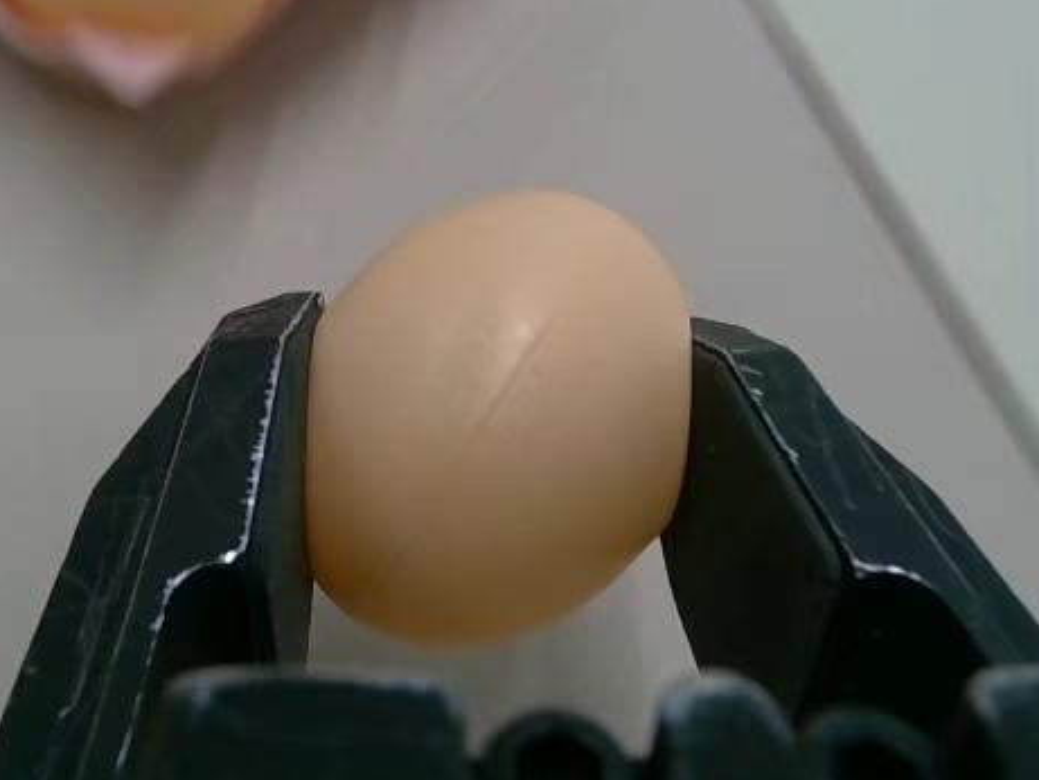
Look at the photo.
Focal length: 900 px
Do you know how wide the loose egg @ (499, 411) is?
1.4 inches

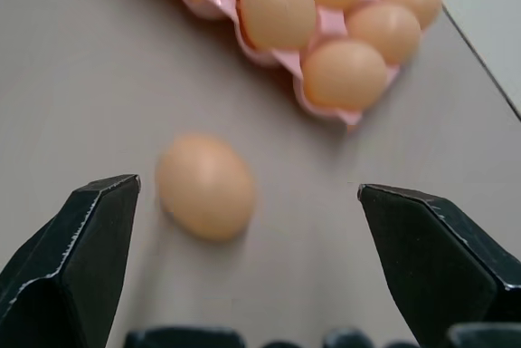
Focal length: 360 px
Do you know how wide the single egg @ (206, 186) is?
1.8 inches

